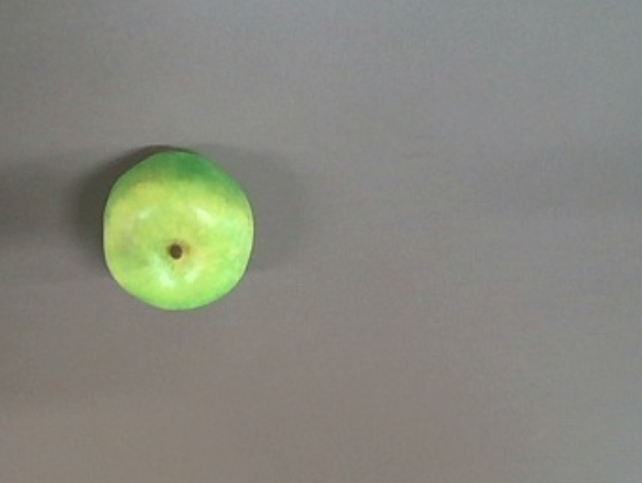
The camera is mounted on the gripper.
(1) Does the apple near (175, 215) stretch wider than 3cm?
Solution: Yep
